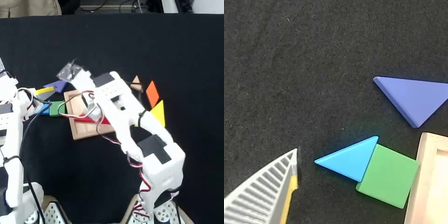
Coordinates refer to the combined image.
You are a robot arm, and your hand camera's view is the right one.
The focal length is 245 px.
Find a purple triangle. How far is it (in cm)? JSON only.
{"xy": [416, 97], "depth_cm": 17.4}
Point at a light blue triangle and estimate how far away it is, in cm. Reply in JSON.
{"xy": [349, 157], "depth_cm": 16.4}
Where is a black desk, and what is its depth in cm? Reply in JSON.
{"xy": [227, 56], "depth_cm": 16.3}
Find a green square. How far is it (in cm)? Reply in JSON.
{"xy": [389, 175], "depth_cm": 16.7}
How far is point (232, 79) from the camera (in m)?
0.163
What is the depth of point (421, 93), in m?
0.175
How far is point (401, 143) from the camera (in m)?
0.179
